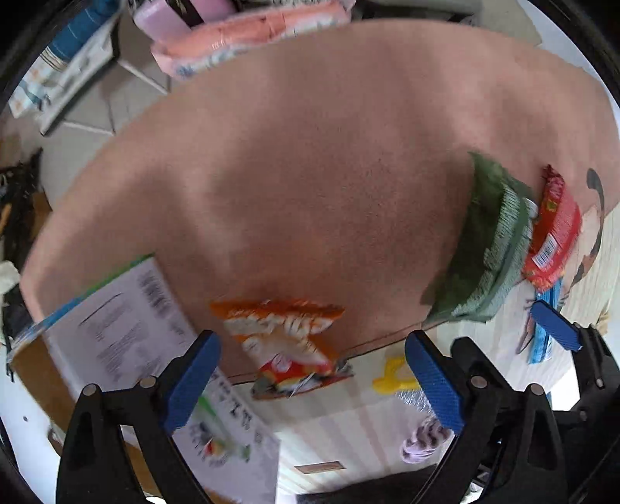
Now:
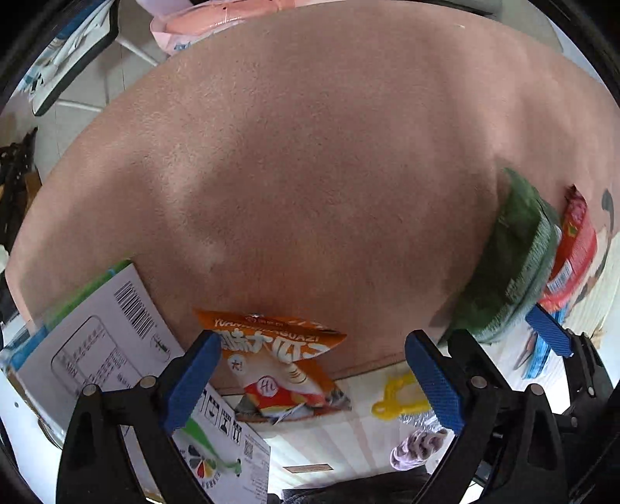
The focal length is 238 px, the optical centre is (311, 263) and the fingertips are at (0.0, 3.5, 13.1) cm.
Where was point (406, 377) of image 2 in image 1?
[403, 358]
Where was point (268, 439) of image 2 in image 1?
[277, 432]
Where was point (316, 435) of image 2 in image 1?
[325, 427]
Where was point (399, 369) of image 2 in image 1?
[397, 349]
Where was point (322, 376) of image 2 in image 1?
[328, 347]
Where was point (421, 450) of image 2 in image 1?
[430, 439]
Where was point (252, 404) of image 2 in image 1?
[268, 381]
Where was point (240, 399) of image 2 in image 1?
[252, 384]
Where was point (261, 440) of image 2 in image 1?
[271, 432]
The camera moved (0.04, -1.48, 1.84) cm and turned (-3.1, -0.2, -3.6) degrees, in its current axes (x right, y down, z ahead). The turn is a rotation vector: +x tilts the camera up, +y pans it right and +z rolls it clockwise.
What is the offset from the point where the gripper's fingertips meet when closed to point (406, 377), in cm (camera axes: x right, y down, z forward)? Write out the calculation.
In image 1: (403, 358)
Lens distortion: too large to triangulate
Depth ≈ 14.4 cm
Right of the camera ≈ 6.7 cm
Down from the camera ≈ 8.0 cm
Offset = (right, down, depth) − fingertips = (6.7, 8.0, 14.4) − (0.0, 3.5, 13.1) = (6.7, 4.5, 1.3) cm
Would closing now pinch that exact spot? no
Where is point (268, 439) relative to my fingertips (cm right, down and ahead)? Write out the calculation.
In image 1: (277, 432)
Lens distortion: too large to triangulate
Depth ≈ 18.4 cm
Right of the camera ≈ -4.2 cm
Down from the camera ≈ 17.2 cm
Offset = (right, down, depth) − fingertips = (-4.2, 17.2, 18.4) − (0.0, 3.5, 13.1) = (-4.2, 13.7, 5.3) cm
Would closing now pinch that exact spot? no
